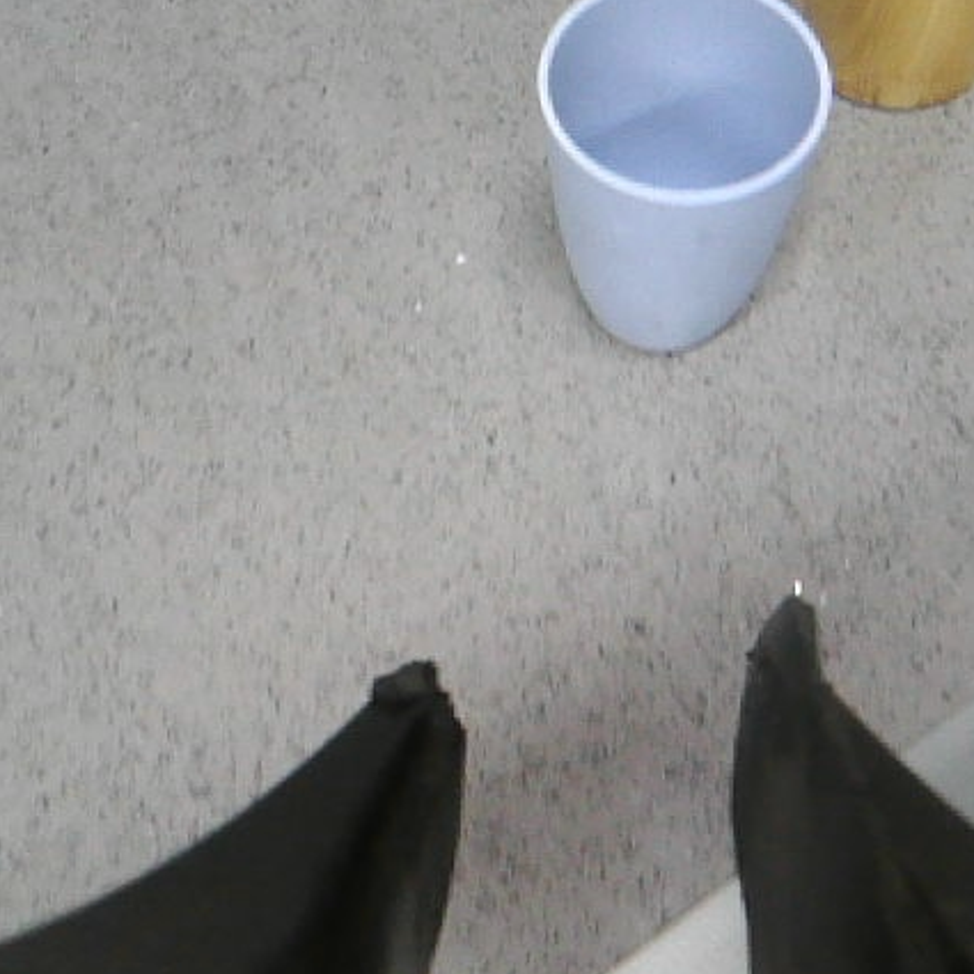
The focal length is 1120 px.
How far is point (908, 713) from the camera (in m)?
0.342
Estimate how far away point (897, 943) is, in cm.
7.8
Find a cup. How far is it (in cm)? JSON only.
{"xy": [686, 99], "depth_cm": 34.8}
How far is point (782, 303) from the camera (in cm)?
39.7
